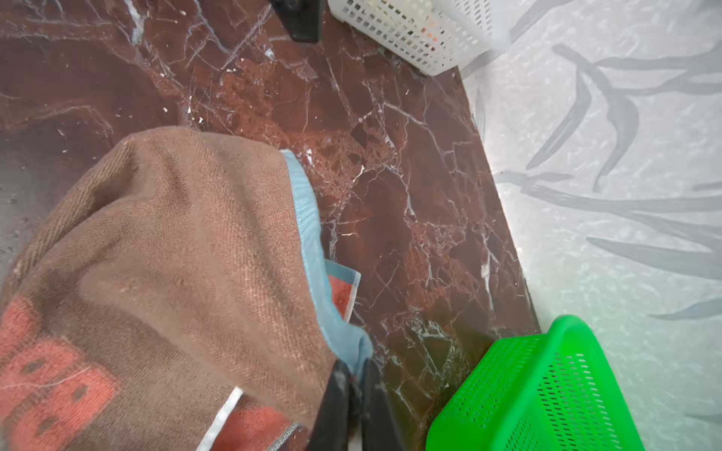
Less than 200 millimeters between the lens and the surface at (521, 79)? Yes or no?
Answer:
no
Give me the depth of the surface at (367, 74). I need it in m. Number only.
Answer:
0.346
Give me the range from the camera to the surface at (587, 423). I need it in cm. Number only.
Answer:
33.0
